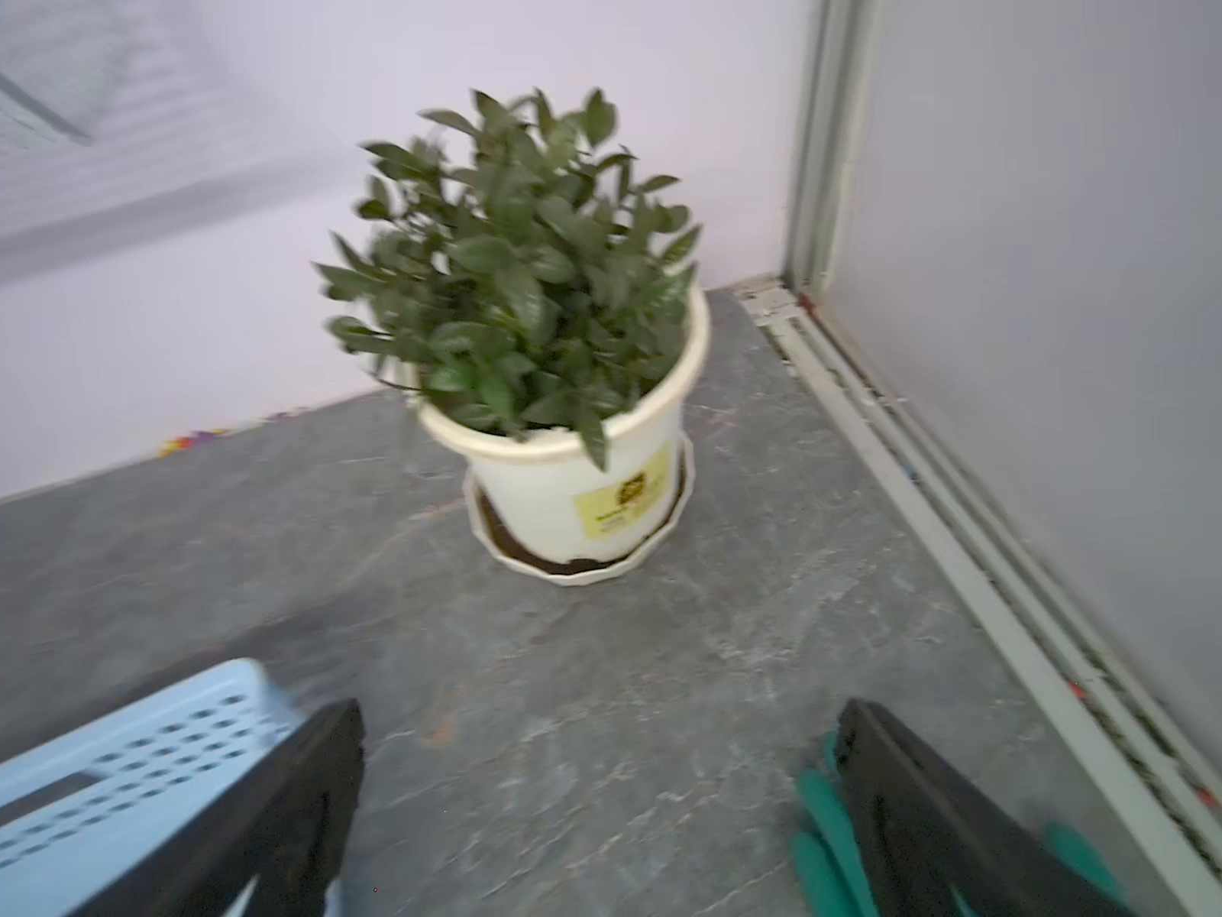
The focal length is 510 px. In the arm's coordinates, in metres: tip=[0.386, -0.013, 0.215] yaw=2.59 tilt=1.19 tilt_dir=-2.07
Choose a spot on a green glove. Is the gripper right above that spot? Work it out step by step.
Green glove: pixel (820, 873)
Where the gripper would land: (649, 860)
Error right in the image ≈ 0.076 m
Error up in the image ≈ -0.006 m
Image right, in the arm's axes = (cos(yaw), sin(yaw)) = (cos(2.59), sin(2.59)) = (-0.852, 0.524)
Image up, in the arm's axes = (-sin(yaw), cos(yaw)) = (-0.524, -0.852)
Move = error right × image right + error up × image up = 0.076 × (-0.852, 0.524) + (-0.006) × (-0.524, -0.852) = (-0.062, 0.045) m
Target = tip + move = (0.386, -0.013) + (-0.062, 0.045) = (0.324, 0.032) m
Distance to move = √((-0.062)² + 0.045²) = 0.077 m
Lined up (within 0.02 m)? 0.077 ≥ 0.02, so no
